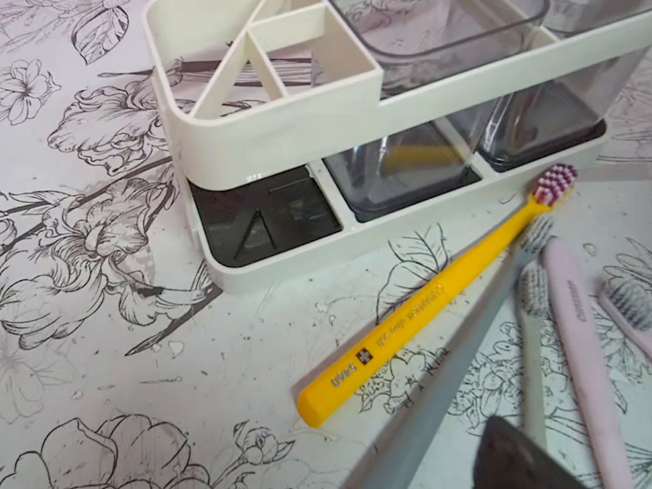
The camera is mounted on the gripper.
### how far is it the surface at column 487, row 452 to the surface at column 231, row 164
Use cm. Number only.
10.8

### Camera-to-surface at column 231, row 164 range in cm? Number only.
16.8

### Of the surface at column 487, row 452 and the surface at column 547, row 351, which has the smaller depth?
surface at column 487, row 452

